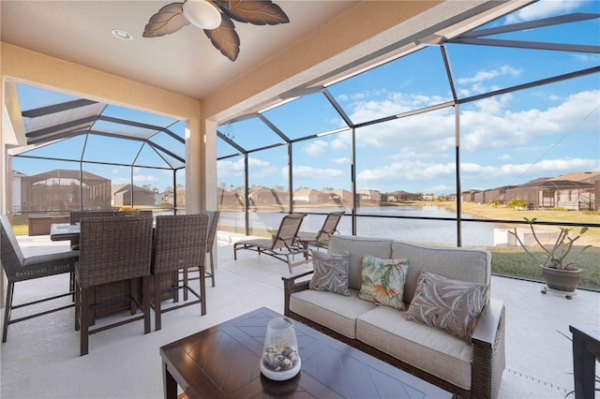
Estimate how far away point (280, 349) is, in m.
1.21
